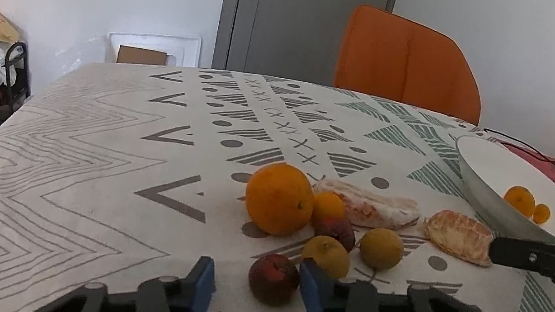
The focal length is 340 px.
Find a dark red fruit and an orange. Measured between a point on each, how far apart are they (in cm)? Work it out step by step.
Dark red fruit: at (338, 229), depth ≈ 19.0 cm
Orange: at (278, 195), depth ≈ 18.6 cm
Offset across the image ≈ 4.1 cm
Depth offset = 19.0 − 18.6 = 0.4 cm
Distance = √(offset across the image² + depth offset²) = √(4.1² + 0.4²) = 4.1 cm
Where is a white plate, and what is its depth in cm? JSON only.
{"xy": [491, 168], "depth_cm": 34.8}
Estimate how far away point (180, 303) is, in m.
0.10
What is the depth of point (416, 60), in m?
0.78
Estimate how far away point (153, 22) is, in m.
1.42
